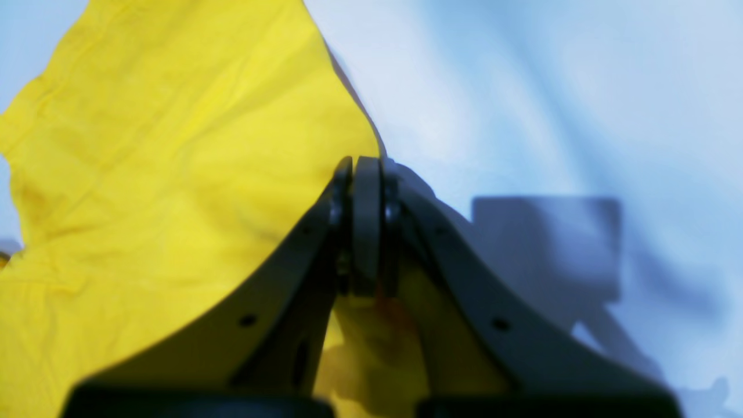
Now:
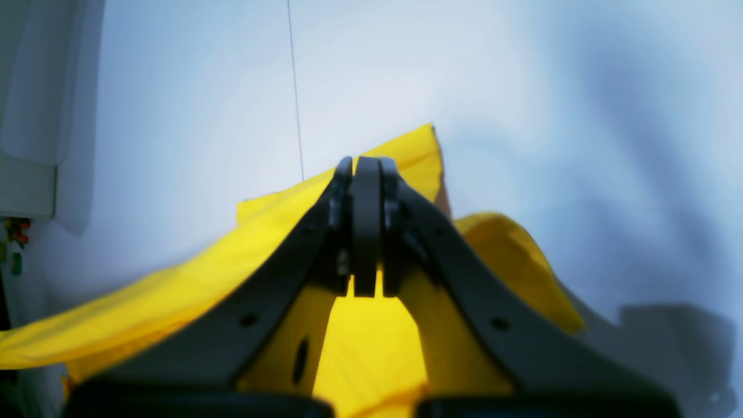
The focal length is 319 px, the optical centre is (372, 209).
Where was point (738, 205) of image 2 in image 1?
out of view
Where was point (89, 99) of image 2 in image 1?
out of view
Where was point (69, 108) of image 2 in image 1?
out of view
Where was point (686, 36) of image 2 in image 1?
out of view
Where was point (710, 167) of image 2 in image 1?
out of view
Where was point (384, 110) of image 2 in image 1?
hidden
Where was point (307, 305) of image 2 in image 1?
on the gripper
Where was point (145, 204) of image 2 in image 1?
out of view
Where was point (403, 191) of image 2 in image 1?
on the gripper
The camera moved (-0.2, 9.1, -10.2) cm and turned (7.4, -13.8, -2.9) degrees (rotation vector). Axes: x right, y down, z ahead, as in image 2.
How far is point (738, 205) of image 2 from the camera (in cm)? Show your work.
In image 1: out of view, so can't triangulate
Estimated depth ~ 13.4 cm
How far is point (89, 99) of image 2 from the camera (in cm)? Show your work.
In image 1: out of view, so can't triangulate
Estimated depth ~ 53.2 cm
